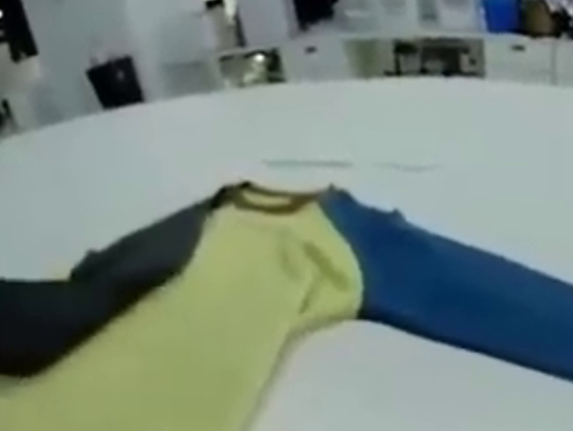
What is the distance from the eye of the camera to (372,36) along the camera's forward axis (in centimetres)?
234.3

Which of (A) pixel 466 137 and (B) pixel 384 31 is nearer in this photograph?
(A) pixel 466 137

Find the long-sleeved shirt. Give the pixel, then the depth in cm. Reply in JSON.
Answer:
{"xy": [203, 326], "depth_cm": 35.0}

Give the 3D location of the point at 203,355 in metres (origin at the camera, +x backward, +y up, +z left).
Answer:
(-0.317, -0.107, 0.063)

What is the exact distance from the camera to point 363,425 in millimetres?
246

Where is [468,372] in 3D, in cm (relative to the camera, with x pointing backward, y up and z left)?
(-26.9, -10.2, -12.8)

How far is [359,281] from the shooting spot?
369mm

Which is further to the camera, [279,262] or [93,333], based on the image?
[279,262]

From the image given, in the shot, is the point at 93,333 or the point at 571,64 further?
the point at 571,64

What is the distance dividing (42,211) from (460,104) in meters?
0.833

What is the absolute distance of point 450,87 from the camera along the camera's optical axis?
979mm

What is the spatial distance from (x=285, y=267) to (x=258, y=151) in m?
0.370

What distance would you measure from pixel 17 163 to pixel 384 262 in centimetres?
120.0

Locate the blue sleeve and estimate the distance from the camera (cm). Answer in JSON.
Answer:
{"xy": [508, 308], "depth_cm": 31.1}

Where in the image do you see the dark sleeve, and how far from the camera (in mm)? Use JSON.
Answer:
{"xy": [46, 308], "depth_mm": 340}

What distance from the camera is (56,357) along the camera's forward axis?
330mm

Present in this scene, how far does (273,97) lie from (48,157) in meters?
0.639

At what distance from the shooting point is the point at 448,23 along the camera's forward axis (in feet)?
7.208

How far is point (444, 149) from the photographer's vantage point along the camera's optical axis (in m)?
0.625

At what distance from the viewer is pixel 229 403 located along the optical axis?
26.9cm
